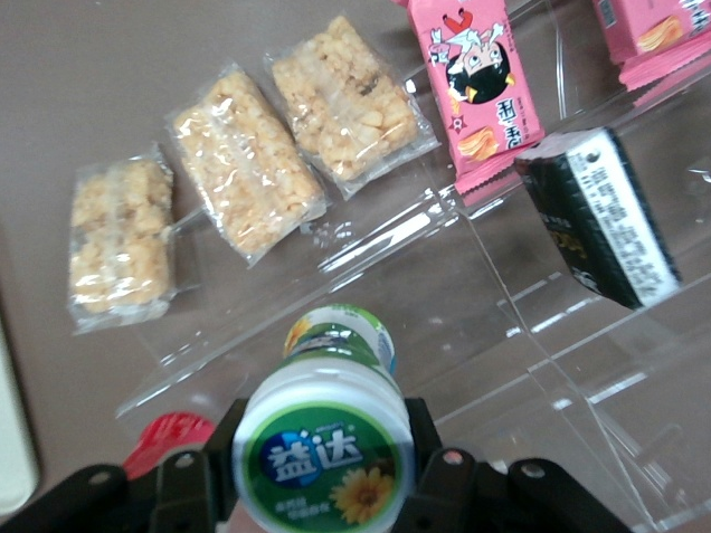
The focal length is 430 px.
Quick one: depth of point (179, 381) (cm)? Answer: Roughly 34.2 cm
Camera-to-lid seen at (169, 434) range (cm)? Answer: Roughly 23.3 cm
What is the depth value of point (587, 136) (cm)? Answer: Roughly 16.5 cm
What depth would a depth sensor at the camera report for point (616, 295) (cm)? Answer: Roughly 18.1 cm
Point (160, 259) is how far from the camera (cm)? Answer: Roughly 27.8 cm
